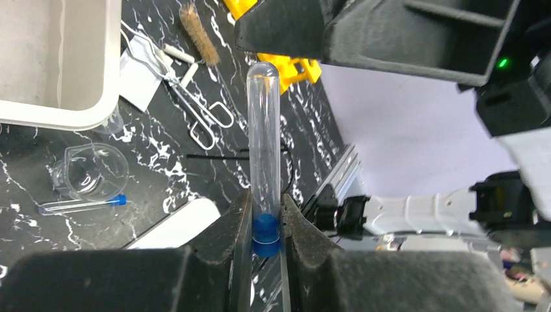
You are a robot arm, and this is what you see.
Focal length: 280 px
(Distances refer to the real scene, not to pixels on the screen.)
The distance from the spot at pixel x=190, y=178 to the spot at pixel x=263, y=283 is 10.0 in.
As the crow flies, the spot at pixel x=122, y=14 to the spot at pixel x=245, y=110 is 9.5 in.
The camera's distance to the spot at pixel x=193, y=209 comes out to 16.4 in.
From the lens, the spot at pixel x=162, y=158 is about 15.6 in away.
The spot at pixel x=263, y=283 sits 20.7 in from the camera.
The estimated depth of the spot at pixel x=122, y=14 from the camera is 14.5 in.
